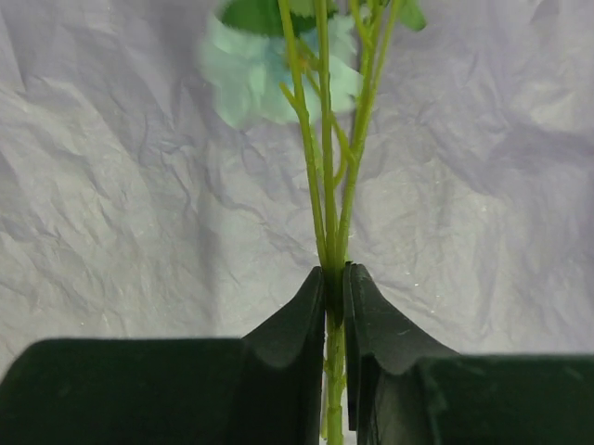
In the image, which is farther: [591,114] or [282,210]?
[591,114]

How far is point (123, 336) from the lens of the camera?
0.716 ft

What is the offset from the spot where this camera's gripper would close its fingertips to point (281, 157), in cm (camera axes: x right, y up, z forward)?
(-2.4, 5.8, 8.9)

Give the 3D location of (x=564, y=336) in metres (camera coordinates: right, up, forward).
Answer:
(0.200, -0.085, 0.279)

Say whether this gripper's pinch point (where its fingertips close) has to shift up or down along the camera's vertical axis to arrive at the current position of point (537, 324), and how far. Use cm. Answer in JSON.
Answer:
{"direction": "down", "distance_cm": 5.5}

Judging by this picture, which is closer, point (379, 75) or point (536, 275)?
point (379, 75)

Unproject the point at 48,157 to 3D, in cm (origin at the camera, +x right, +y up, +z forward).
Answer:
(-11.6, 3.1, 20.0)

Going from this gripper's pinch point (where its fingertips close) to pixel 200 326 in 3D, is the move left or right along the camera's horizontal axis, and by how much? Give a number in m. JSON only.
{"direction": "left", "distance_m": 0.069}

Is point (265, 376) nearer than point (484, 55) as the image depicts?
Yes

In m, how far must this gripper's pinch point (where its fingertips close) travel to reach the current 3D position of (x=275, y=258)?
0.095

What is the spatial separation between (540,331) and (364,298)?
0.241 m

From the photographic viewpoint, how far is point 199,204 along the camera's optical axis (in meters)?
0.225

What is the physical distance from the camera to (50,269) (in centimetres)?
20.4

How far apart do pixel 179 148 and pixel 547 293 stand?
266 millimetres

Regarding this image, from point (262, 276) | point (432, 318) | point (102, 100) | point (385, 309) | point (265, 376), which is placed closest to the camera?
point (265, 376)

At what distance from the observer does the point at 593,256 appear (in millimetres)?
277

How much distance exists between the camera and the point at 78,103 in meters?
0.204

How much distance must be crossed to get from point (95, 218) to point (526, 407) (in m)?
0.215

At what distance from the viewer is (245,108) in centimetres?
23.2

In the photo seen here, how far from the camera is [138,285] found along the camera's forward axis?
219 mm

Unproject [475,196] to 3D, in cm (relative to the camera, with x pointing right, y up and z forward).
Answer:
(12.1, 1.8, 26.1)

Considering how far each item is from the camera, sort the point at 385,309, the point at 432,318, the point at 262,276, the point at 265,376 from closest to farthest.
1. the point at 265,376
2. the point at 385,309
3. the point at 262,276
4. the point at 432,318

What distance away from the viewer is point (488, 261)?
0.869 ft

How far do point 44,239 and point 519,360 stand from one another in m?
0.219

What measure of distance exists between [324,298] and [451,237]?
0.582ft

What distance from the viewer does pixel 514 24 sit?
0.268 m

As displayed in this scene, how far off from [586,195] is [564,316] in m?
0.091
